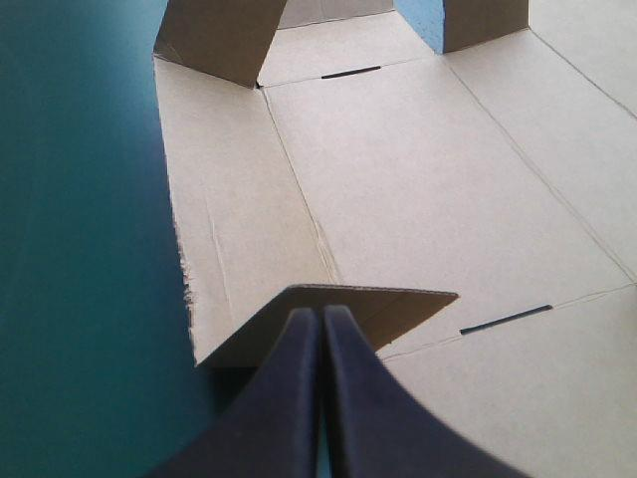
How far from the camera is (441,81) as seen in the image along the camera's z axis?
45.7cm

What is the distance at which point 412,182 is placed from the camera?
37.3 cm

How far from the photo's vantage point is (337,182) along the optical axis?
37.5cm

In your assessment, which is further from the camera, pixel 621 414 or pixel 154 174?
pixel 154 174

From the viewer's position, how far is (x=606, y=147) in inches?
15.46

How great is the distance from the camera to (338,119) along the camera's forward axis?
1.399 ft

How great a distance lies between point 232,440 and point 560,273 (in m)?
0.30

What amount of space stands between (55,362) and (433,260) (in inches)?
9.35

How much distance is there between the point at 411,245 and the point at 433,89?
7.21 inches

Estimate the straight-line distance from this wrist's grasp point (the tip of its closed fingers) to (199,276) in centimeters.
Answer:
16.6

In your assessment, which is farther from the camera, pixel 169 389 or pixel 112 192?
pixel 112 192

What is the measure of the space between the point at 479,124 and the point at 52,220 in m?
0.34

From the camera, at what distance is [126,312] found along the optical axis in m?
0.31

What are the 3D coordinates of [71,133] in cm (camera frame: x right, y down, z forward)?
(-20.6, -6.8, 42.1)

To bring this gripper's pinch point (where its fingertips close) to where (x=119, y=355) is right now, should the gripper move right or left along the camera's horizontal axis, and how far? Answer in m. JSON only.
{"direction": "left", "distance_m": 0.115}

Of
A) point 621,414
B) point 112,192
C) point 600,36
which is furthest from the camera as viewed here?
point 600,36

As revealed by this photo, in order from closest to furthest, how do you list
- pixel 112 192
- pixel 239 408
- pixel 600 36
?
pixel 239 408 → pixel 112 192 → pixel 600 36

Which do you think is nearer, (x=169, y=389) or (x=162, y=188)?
(x=169, y=389)

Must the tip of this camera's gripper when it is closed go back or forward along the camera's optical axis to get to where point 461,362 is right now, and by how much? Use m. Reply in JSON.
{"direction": "forward", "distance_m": 0.159}

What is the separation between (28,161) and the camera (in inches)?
15.67

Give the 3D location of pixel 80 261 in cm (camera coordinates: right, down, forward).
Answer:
(-15.7, 3.2, 33.3)

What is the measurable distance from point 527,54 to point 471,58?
2.13 inches

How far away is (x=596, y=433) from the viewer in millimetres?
253

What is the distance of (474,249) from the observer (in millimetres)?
331

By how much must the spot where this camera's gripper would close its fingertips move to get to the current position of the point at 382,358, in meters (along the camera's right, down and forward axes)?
(0.037, 0.051, 0.162)

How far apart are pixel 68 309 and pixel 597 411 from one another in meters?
0.31

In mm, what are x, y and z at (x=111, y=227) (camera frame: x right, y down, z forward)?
(-144, 9, 352)
